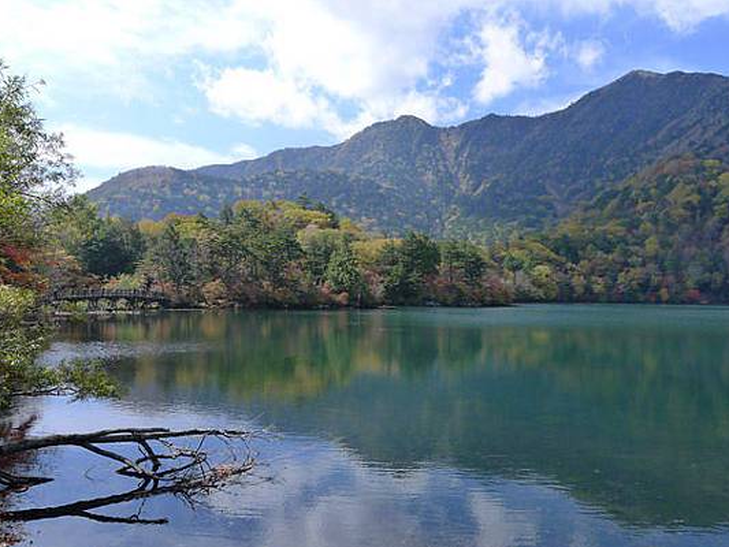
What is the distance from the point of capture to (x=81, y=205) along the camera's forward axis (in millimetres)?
12457

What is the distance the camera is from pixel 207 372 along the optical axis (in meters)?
24.7

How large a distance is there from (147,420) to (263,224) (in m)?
64.2

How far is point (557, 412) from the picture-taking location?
19.3 meters

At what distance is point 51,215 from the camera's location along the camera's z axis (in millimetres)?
10763

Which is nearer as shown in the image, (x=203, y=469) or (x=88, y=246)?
(x=203, y=469)

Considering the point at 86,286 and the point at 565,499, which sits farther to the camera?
the point at 86,286

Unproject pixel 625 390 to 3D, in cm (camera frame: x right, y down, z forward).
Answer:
(972, 436, 2335)

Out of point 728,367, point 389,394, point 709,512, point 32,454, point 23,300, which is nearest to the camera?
point 23,300

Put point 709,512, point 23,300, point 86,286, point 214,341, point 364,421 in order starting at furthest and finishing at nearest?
point 86,286
point 214,341
point 364,421
point 709,512
point 23,300

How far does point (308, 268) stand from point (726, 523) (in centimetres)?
6561

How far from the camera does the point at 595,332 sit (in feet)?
148

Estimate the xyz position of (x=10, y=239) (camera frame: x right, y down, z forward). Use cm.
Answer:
(-589, -55, 1050)

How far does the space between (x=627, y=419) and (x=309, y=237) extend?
63.8 metres

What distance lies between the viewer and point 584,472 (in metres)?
13.1

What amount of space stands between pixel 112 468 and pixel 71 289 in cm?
4854

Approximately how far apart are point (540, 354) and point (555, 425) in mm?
15752

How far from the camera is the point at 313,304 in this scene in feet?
236

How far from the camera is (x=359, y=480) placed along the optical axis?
485 inches

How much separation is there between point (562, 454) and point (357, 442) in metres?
4.81

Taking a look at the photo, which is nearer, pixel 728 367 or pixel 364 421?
pixel 364 421

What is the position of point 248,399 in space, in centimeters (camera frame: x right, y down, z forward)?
(-367, 399, 1982)

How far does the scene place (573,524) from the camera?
33.4 feet
